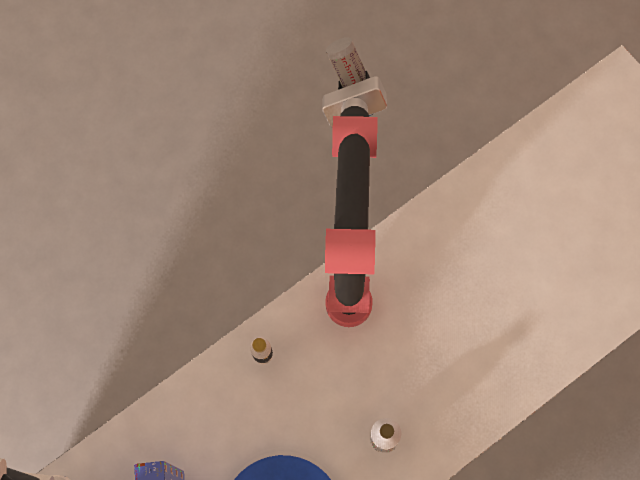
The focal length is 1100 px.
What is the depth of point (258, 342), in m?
2.359
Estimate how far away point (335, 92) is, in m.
2.304
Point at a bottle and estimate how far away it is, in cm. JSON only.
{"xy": [385, 435], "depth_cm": 226.6}
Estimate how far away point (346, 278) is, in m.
2.052
